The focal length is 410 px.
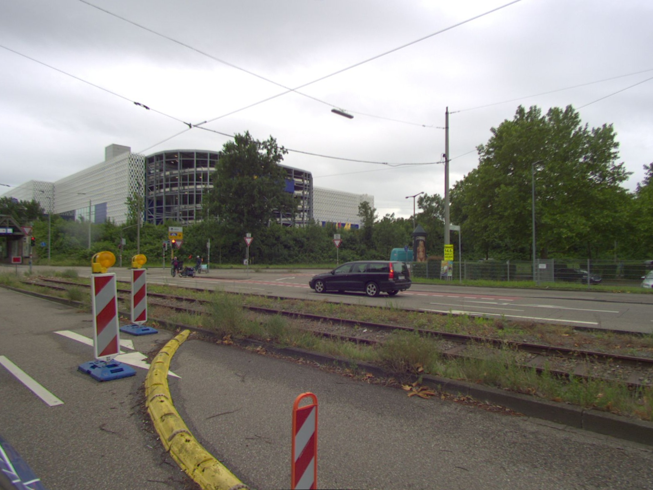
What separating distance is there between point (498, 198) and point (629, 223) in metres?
11.8

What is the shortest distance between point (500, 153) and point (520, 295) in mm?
22126

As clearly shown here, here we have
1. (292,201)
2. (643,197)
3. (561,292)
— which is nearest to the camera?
(561,292)

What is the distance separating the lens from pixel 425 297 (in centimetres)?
1642

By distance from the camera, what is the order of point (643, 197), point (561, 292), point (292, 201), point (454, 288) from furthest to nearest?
point (292, 201)
point (643, 197)
point (454, 288)
point (561, 292)

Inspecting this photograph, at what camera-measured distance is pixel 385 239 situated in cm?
6942

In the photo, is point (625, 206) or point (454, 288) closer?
point (454, 288)

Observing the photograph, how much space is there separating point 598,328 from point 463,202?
39.5m

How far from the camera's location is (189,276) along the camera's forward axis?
31.6m

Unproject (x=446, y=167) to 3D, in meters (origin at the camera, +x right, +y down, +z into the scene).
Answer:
(7.10, -4.49, 24.27)

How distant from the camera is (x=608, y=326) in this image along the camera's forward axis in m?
9.55

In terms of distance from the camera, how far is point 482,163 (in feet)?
135

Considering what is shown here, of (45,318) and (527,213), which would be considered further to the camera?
(527,213)

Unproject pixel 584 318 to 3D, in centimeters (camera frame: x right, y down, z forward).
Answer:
(671, 187, 1070)

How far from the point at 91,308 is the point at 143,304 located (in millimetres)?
4272

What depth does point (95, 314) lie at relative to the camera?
10.8m

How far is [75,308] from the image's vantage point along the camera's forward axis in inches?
483

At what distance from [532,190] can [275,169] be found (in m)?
40.6

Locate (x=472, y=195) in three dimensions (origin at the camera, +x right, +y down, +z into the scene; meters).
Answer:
(14.21, -4.69, 39.73)

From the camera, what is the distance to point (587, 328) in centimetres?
858

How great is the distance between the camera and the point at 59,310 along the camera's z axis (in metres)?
11.6

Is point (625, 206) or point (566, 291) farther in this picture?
point (625, 206)

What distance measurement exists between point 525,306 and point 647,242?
35.9 meters
